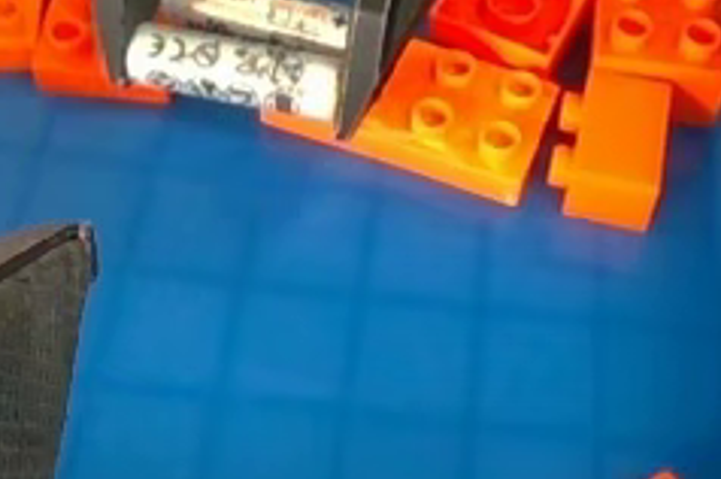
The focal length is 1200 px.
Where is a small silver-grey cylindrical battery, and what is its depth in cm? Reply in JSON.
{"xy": [189, 62], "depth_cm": 24.8}
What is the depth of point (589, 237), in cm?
24.6
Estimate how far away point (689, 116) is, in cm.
25.7
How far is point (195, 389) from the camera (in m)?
0.226
